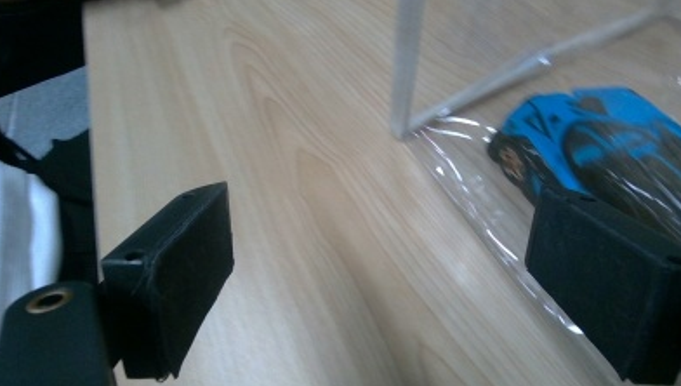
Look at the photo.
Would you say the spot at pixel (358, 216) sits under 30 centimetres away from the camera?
yes

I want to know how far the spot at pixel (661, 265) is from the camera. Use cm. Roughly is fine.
6 centimetres

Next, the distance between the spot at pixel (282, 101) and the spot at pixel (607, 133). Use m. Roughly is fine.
0.19 metres

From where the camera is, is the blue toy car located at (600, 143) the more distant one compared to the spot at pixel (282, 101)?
no

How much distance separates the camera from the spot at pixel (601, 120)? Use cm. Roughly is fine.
17 centimetres

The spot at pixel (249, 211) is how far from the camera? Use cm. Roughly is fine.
21 centimetres

